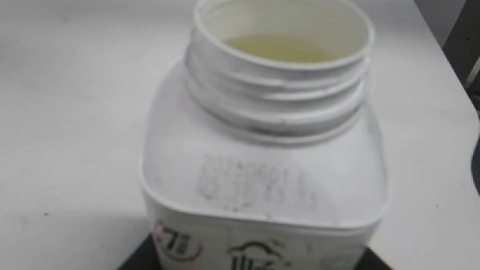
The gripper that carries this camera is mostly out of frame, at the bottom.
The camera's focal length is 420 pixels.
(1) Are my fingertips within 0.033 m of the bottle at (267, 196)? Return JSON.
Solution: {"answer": false}
